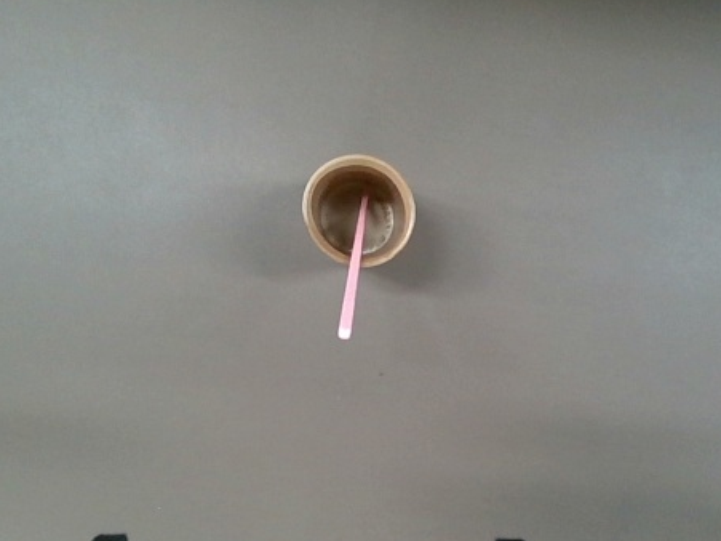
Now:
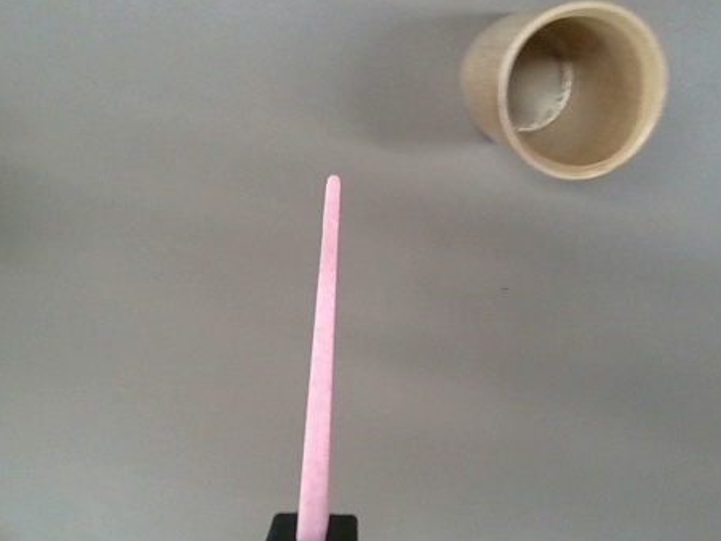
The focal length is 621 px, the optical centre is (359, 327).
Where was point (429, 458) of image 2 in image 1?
[349, 537]
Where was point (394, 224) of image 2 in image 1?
[284, 335]
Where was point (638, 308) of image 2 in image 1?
[493, 378]
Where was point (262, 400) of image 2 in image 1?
[200, 497]
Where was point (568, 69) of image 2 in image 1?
[388, 206]
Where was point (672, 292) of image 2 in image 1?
[516, 361]
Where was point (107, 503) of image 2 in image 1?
out of view
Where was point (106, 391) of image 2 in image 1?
[70, 503]
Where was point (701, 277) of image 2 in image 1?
[536, 346]
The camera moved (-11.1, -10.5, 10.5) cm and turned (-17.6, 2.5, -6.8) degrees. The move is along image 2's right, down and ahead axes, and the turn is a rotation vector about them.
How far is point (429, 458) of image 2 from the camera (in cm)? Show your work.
Match in image 1: (349, 537)
Lens distortion: small
Without the rotation = (349, 537) rotated by (17.6, -2.5, 6.8) degrees = (310, 335)
Parallax in y = 335 − 458 = -123 px
Pixels from centre = 335 − 327 = 8 px
Depth = (focal length × move down − pixels from centre × move ahead) / parallax = (621 × (-10.5) − 8 × 10.5) / (-123) = (-6520.5 − 84) / (-123) = -6604.5 / (-123) = 53.7 cm
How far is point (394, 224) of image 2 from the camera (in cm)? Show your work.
Match in image 1: (284, 335)
Lens distortion: small
Without the rotation = (284, 335) rotated by (17.6, -2.5, 6.8) degrees = (263, 127)
Parallax in x = 263 − 394 = -131 px
Pixels from centre = 263 − 359 = -96 px
Depth = (focal length × move right − pixels from centre × move ahead) / parallax = (621 × (-11.1) − (-96) × 10.5) / (-131) = (-6893.1 − (-1008)) / (-131) = -5885.1 / (-131) = 44.9 cm
